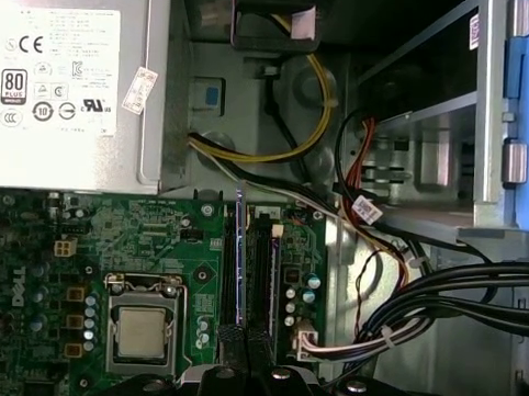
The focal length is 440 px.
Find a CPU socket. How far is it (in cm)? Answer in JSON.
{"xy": [145, 321], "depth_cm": 28.1}
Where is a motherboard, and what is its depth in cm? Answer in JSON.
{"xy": [93, 291], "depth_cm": 28.5}
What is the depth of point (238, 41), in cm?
15.2
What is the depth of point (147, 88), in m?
0.15
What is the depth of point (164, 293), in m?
0.28
